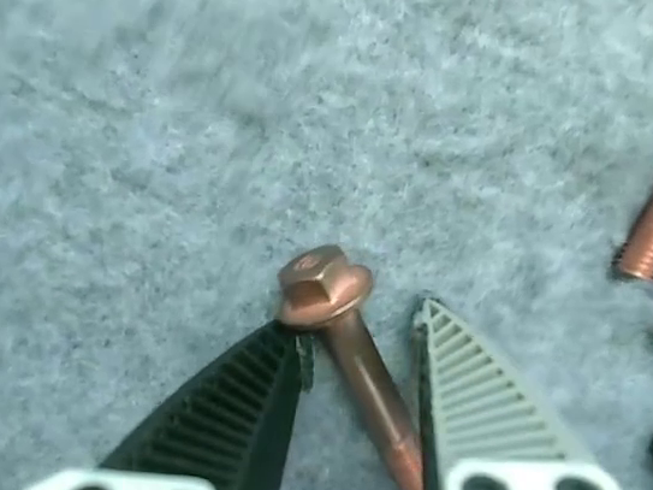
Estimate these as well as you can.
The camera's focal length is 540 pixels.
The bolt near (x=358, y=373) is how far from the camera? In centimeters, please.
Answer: 11.5 centimeters
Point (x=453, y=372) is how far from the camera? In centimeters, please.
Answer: 10.1 centimeters
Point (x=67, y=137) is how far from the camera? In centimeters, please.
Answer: 10.6 centimeters
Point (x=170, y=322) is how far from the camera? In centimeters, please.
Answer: 11.7 centimeters
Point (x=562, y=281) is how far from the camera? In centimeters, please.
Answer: 12.2 centimeters
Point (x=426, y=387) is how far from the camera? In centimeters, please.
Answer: 10.1 centimeters
